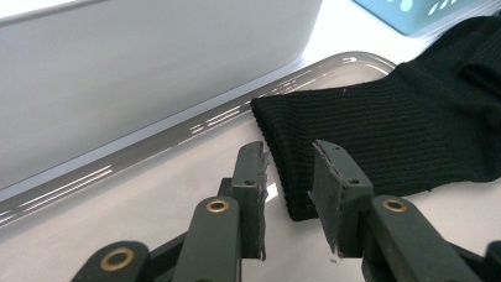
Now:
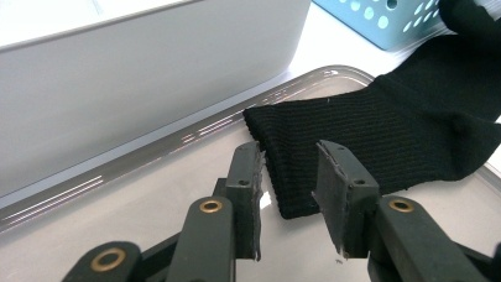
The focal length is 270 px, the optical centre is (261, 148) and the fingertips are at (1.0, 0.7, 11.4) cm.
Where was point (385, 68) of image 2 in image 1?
[408, 55]
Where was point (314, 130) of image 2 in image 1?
[328, 123]
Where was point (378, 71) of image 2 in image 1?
[399, 58]
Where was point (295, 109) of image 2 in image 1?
[307, 100]
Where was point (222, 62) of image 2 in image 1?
[230, 47]
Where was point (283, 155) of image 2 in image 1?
[294, 150]
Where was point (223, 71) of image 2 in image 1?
[231, 57]
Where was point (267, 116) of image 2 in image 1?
[277, 107]
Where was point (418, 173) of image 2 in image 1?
[443, 173]
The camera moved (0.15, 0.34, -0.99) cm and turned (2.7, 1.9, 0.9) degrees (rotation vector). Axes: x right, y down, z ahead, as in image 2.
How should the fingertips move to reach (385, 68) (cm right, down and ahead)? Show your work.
Match in image 1: (408, 55)
Lens distortion: small
Without the rotation = (408, 55) rotated by (-2.7, -1.9, -0.9) degrees = (393, 68)
Parallax in x = 393 - 385 = 8 px, too small to triangulate
Depth ≈ 22.1 cm
Right of the camera = (x - centre x) × depth / focal length = (385 - 261) × 22.1 / 270 = 10.1 cm
Down from the camera = (y - centre y) × depth / focal length = (68 - 148) × 22.1 / 270 = -6.5 cm
Offset = (right, down, depth) - fingertips = (10.1, -6.5, 22.1) - (1.0, 0.7, 11.4) = (9.1, -7.2, 10.7) cm
Between the fingers? no
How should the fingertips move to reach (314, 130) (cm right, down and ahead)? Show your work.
Match in image 1: (328, 123)
Lens distortion: small
Without the rotation = (328, 123) rotated by (-2.7, -1.9, -0.9) degrees = (318, 135)
Parallax in y = 135 - 130 = 5 px, too small to triangulate
Depth ≈ 16.3 cm
Right of the camera = (x - centre x) × depth / focal length = (314 - 261) × 16.3 / 270 = 3.2 cm
Down from the camera = (y - centre y) × depth / focal length = (130 - 148) × 16.3 / 270 = -1.1 cm
Offset = (right, down, depth) - fingertips = (3.2, -1.1, 16.3) - (1.0, 0.7, 11.4) = (2.2, -1.8, 4.9) cm
Between the fingers? no
